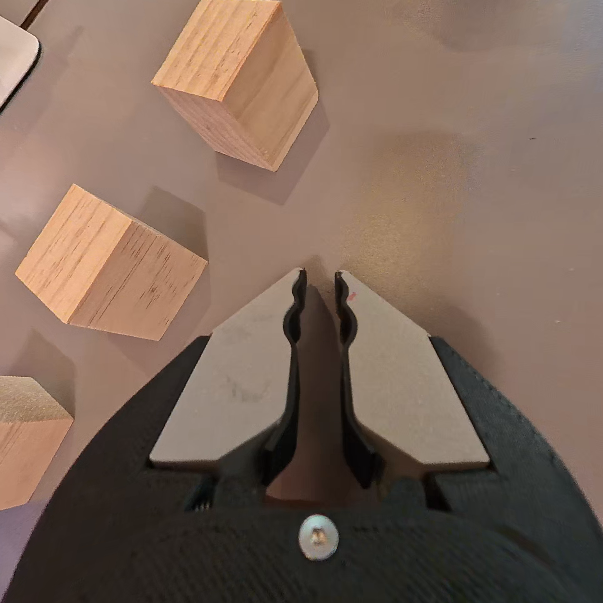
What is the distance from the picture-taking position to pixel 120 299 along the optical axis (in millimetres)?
158

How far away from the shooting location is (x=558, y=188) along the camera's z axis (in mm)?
129

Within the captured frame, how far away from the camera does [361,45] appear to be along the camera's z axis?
7.36 inches

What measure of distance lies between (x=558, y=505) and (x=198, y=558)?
5.9 centimetres

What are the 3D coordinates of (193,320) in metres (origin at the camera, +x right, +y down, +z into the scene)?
(-0.057, 0.010, 0.183)

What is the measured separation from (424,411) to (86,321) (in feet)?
0.473

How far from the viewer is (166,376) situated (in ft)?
0.276

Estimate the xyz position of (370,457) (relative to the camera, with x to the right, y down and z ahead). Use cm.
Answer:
(1.5, 3.3, 7.0)

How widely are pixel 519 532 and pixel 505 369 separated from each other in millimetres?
81

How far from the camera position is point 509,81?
0.148m

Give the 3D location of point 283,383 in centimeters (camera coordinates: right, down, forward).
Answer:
(-0.4, 2.0, 8.1)

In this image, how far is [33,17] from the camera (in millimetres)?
367

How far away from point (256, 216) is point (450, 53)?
12.8 cm

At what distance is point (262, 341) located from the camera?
0.307 feet

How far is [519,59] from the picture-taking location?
14.9 centimetres

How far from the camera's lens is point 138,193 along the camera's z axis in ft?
0.749
